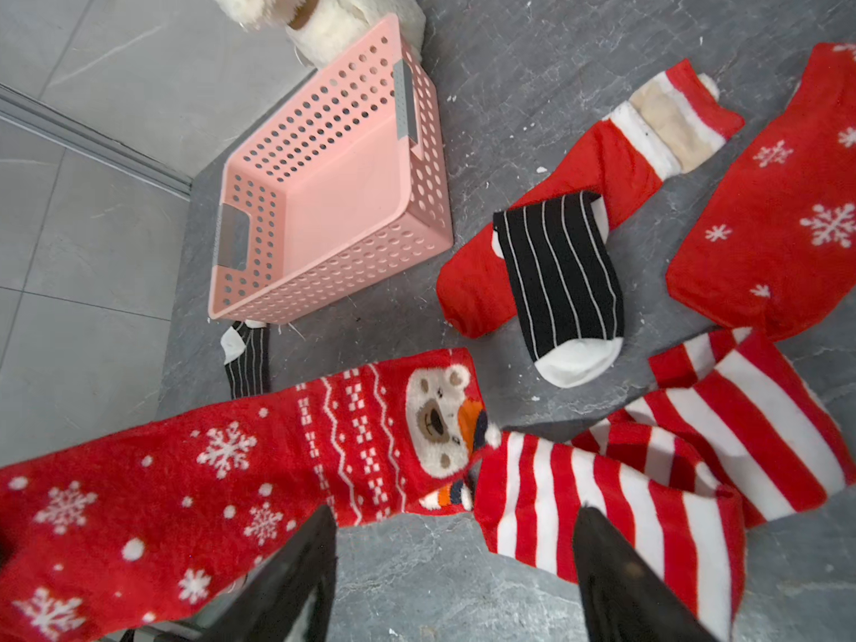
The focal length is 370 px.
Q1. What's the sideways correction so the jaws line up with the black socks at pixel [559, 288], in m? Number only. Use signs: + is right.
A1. +0.070

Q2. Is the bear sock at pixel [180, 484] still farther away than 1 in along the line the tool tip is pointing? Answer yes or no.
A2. Yes.

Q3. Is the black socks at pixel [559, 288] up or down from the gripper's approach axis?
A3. down

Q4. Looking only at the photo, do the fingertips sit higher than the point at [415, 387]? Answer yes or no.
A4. No.

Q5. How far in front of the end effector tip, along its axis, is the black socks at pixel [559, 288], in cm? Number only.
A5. 18.9

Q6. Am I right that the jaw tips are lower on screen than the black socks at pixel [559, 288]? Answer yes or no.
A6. Yes.

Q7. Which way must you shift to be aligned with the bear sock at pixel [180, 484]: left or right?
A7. left

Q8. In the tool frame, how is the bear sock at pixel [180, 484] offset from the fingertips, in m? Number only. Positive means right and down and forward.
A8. -0.120, +0.045, +0.047

